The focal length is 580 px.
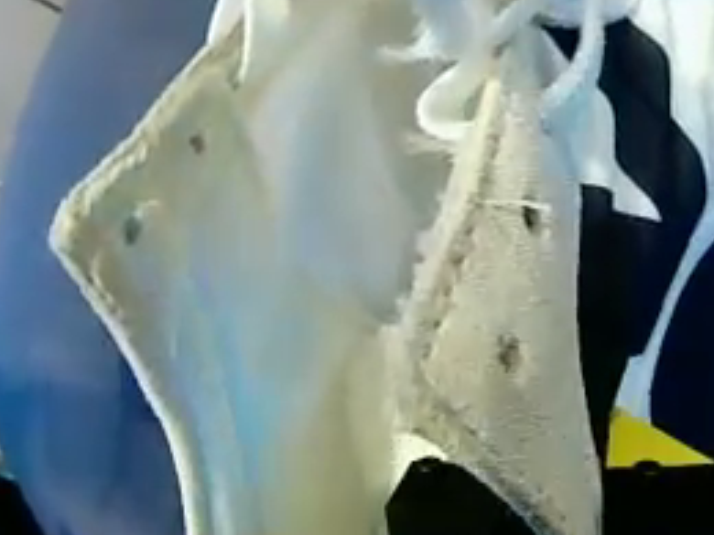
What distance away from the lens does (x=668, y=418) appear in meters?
0.178

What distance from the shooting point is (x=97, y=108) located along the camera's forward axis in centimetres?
51.4

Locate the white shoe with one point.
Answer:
[325, 231]

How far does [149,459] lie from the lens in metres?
0.374

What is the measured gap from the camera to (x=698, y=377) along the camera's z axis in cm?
17.3

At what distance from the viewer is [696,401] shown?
17.2 cm
